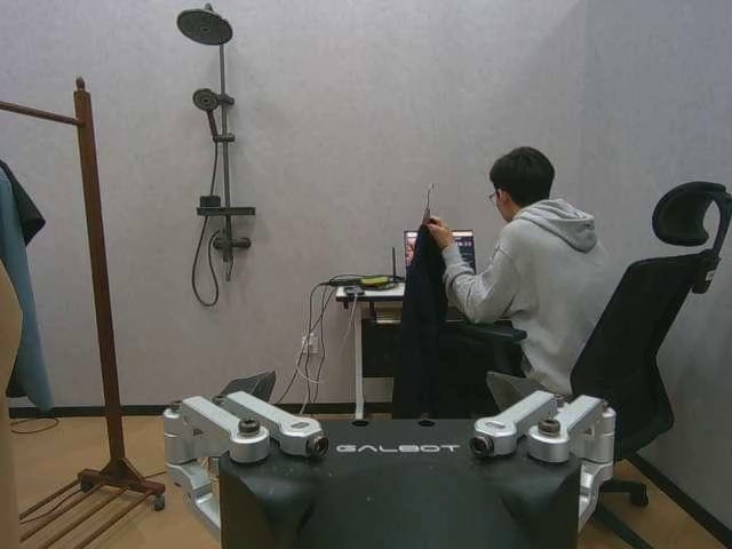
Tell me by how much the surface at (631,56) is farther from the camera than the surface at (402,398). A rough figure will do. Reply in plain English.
I'd say 46 cm.

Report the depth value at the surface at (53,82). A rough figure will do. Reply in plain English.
201 cm from the camera.

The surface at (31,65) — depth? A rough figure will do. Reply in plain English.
The surface at (31,65) sits about 199 cm away.

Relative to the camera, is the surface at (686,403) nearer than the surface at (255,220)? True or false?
True

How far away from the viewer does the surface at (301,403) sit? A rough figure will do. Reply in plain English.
Somewhere near 224 cm.

